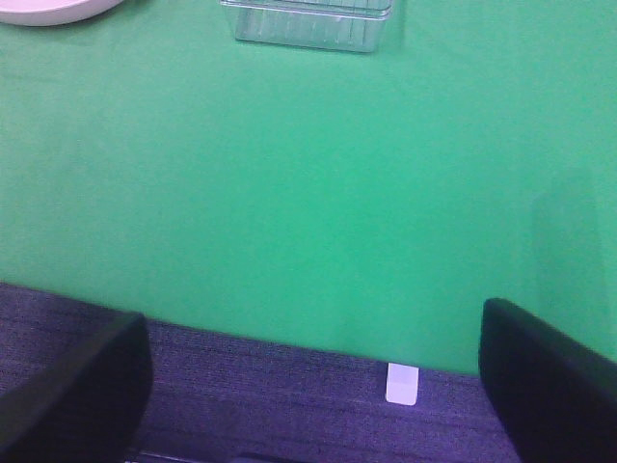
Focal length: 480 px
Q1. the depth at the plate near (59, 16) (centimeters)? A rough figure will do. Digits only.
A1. 39

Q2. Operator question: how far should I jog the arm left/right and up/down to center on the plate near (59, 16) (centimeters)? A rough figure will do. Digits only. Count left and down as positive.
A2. +19, -8

